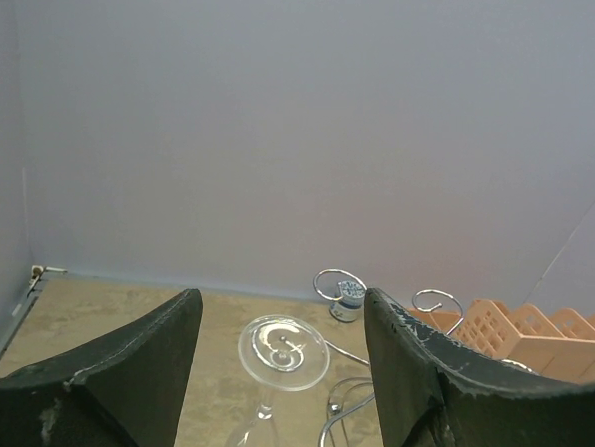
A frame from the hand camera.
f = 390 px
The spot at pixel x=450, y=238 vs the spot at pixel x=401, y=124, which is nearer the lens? The spot at pixel x=401, y=124.
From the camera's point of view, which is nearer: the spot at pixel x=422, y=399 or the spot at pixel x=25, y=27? The spot at pixel x=422, y=399.
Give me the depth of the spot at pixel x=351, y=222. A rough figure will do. Approx. 84 centimetres.
